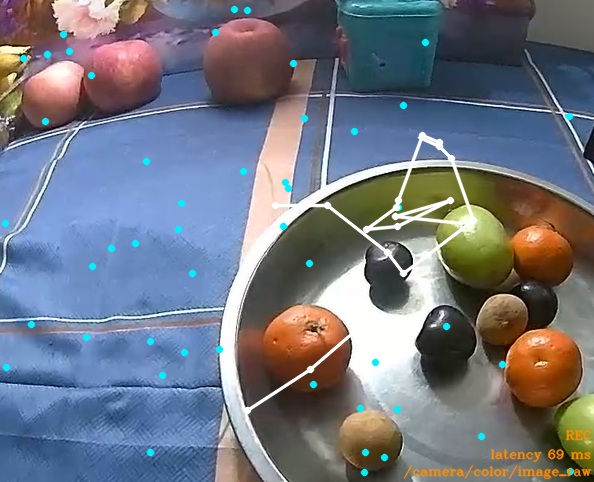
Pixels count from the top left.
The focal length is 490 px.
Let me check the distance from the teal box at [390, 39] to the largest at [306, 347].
0.288 metres
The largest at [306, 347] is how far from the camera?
0.207 metres
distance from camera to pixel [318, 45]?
0.473 metres
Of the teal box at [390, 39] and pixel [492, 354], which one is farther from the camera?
the teal box at [390, 39]
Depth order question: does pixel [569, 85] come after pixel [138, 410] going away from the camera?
yep
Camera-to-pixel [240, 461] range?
0.205 metres
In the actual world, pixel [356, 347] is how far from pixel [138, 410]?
0.116 metres
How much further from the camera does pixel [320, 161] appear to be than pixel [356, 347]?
0.101 metres
